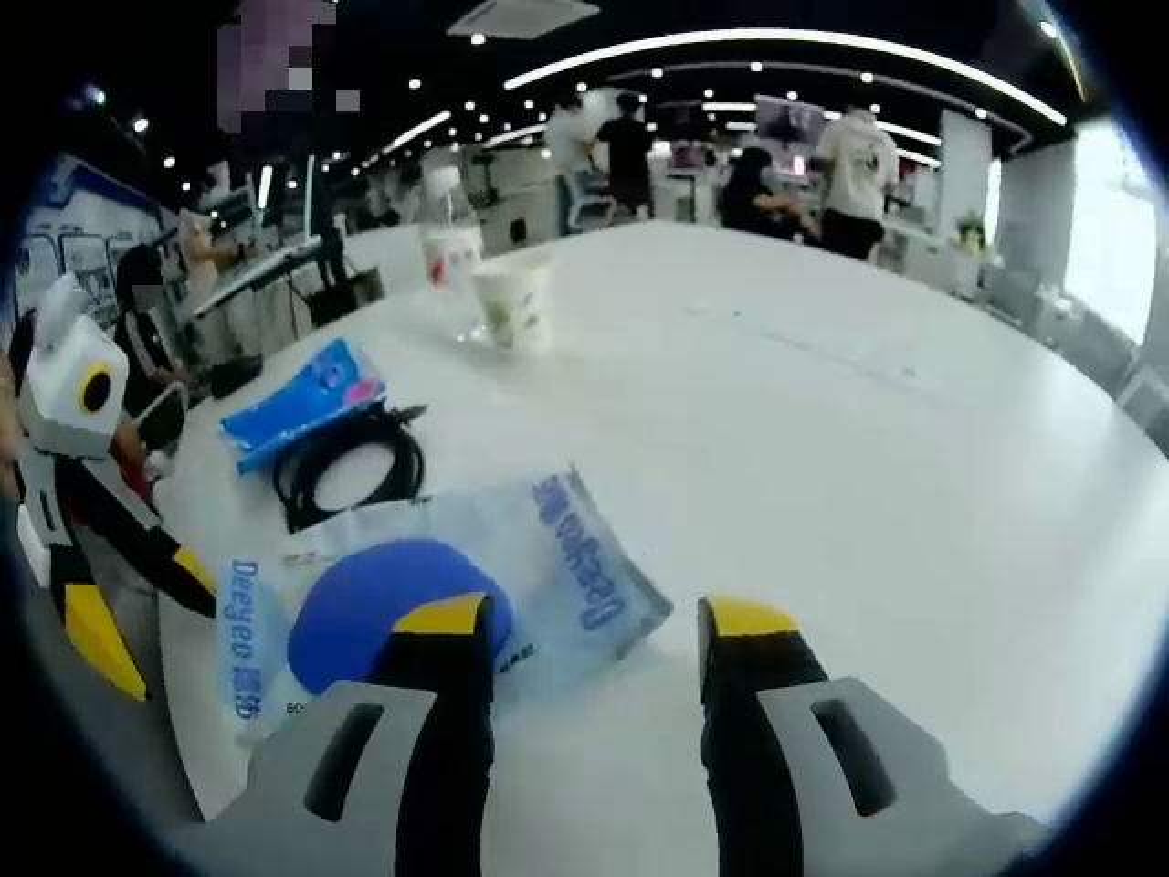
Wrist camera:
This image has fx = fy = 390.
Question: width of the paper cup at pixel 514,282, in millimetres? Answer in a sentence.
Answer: The real-world width of the paper cup at pixel 514,282 is close to 56 mm.

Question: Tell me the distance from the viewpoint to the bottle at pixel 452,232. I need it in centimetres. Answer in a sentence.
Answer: The estimated depth of the bottle at pixel 452,232 from the camera is 30.7 cm.

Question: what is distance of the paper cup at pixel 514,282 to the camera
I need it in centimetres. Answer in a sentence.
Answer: From the viewpoint of this photo, the paper cup at pixel 514,282 is 28.2 cm away.

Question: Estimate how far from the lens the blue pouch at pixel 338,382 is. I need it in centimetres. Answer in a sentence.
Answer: The blue pouch at pixel 338,382 sits 26.0 cm from the camera.

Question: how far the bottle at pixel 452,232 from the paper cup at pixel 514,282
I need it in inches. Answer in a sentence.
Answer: A straight line from the bottle at pixel 452,232 to the paper cup at pixel 514,282 would be 3.9 in long.

